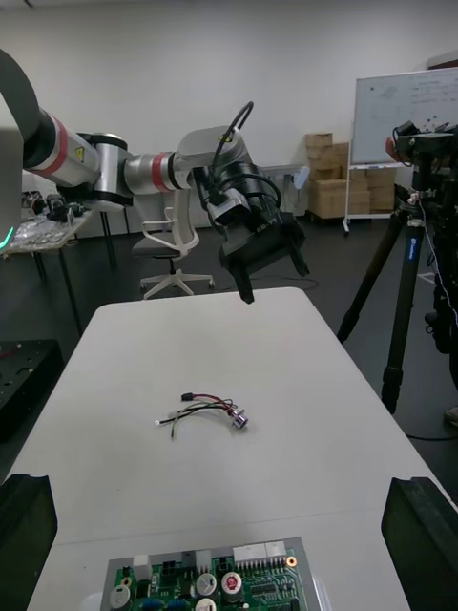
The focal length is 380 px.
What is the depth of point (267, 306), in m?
1.231
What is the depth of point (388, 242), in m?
1.187
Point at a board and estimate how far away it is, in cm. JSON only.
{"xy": [211, 578], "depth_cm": 33.1}
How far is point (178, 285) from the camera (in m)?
3.177
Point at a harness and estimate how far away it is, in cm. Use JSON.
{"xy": [239, 418], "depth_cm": 73.9}
